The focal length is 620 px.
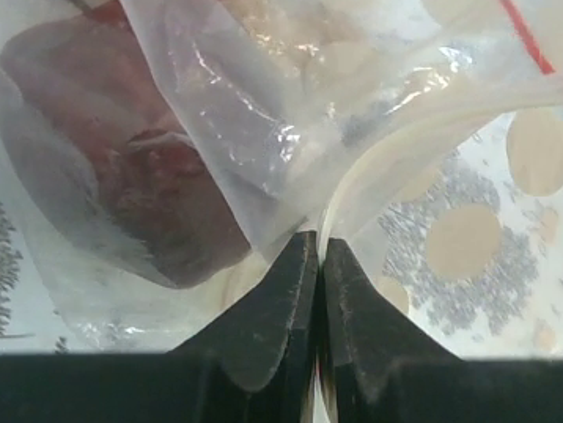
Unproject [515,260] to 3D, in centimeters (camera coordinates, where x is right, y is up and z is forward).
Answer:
(11.1, -2.3, 28.7)

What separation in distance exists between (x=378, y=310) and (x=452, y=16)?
206 millimetres

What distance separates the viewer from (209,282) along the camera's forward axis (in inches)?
9.49

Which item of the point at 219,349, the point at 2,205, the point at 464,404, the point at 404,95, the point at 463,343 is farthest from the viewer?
the point at 463,343

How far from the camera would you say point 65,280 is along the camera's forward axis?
0.723ft

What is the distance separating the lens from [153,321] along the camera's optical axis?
23.3cm

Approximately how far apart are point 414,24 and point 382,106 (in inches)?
1.50

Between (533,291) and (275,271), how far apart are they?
0.218m

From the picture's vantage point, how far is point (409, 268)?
0.268m

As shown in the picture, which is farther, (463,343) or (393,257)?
(463,343)

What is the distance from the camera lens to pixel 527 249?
289 mm

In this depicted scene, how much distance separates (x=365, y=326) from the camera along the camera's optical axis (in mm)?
90

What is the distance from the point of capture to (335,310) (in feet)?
0.319

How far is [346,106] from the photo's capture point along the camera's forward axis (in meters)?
0.260

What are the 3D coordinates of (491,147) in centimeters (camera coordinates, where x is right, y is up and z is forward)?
(9.5, 2.9, 27.3)

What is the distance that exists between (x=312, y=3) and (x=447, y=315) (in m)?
0.150

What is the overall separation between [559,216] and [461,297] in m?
0.066

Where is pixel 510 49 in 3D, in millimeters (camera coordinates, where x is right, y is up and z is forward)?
(107, 75, 276)

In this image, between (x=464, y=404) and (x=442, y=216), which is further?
(x=442, y=216)

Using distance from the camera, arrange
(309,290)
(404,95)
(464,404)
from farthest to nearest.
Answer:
1. (404,95)
2. (309,290)
3. (464,404)

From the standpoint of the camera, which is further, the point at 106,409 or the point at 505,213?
the point at 505,213

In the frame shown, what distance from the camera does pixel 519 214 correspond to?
0.284 meters

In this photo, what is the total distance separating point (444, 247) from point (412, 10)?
0.105 m
